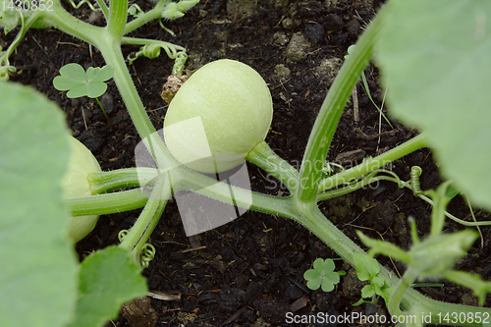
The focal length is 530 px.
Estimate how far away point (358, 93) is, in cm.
41.2
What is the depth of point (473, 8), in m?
0.206
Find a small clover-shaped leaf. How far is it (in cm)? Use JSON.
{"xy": [82, 81], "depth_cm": 38.8}
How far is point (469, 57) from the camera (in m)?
0.205
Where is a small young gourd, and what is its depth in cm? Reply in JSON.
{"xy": [218, 116], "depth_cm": 34.6}
